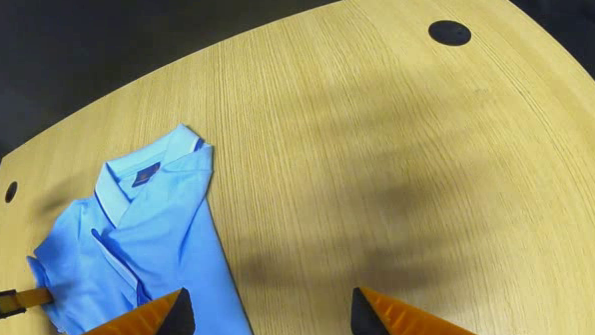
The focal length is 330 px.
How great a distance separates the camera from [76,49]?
367 mm

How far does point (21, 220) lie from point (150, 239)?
37.3 cm

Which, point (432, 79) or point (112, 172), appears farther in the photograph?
point (112, 172)

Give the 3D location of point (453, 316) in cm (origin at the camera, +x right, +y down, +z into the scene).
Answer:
(12.4, 13.0, 20.3)

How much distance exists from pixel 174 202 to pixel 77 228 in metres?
0.176

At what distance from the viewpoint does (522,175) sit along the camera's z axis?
0.773 ft

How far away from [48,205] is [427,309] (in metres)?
0.563

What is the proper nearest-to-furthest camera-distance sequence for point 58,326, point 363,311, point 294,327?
point 363,311
point 294,327
point 58,326

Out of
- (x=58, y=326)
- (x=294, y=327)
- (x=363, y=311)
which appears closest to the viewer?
(x=363, y=311)

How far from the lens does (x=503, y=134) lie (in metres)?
0.259

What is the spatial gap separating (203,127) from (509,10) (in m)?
0.466

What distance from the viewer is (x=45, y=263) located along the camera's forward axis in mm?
342

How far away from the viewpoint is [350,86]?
34.3cm

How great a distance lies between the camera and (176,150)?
0.365 metres

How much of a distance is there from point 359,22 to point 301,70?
0.397 feet

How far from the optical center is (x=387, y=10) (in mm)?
389

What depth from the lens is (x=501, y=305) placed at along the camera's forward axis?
192 millimetres

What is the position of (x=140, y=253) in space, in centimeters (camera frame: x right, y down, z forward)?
(-17.1, 10.9, 31.1)

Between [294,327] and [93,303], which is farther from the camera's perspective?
[93,303]

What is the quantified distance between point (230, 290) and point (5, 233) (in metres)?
0.553

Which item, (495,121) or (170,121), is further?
(170,121)

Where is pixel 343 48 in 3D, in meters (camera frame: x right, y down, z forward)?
(0.061, -0.169, 0.376)

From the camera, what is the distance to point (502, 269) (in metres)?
0.207
